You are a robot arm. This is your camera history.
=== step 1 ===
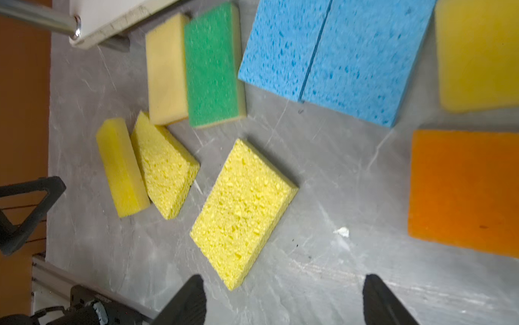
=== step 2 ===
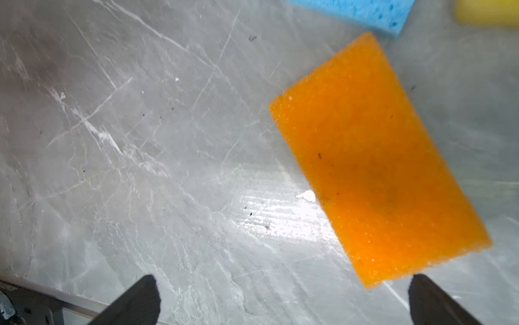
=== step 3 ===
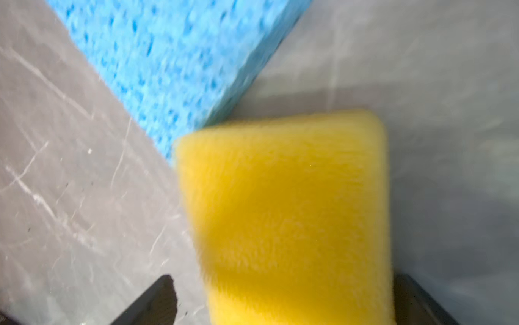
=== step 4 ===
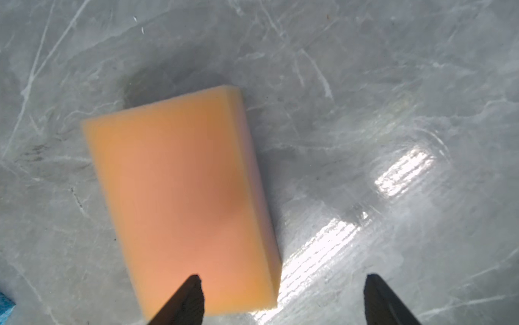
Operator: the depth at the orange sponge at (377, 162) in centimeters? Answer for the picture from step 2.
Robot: Roughly 13.2 cm from the viewpoint.
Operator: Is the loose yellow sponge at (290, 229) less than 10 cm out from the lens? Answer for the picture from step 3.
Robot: yes
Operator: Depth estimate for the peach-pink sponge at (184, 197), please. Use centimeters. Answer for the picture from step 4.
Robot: 12.2 cm from the camera.
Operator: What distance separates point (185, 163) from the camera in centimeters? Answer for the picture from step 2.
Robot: About 21.0 cm from the camera.
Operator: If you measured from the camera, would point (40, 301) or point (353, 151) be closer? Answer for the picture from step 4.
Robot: I'd say point (353, 151).
